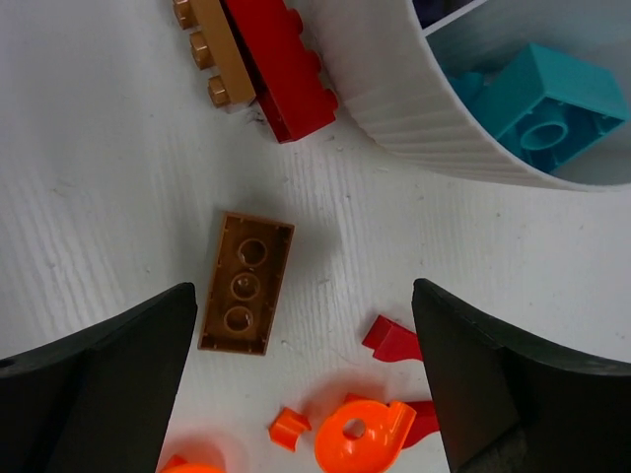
Operator: Suppose a toss meant for the teal brick at x=547, y=108 hit the red brick at x=286, y=69 instead. Did it go wide to the right or left of the target, as seen by the camera?
Robot: Left
Operator: If a ripple spread out evenly in all directions from the camera, which object would it pass second, the teal brick at x=547, y=108 or the brown brick at x=245, y=284?
Robot: The brown brick
Operator: Suppose the brown brick at x=245, y=284 and the teal brick at x=547, y=108 switched positions. On which side of the teal brick at x=547, y=108 would the brown brick at x=245, y=284 then be, right or left?
Robot: Right
Operator: If someone viewed this photo upside down, would the brown brick at x=245, y=284 look lower than the red brick at x=286, y=69 to them?
Robot: No
Operator: Suppose the lens is sharp at the distance of the brown brick at x=245, y=284. Is the teal brick at x=547, y=108 blurry from being in front of the focus or behind the focus?
Robot: In front of the focus
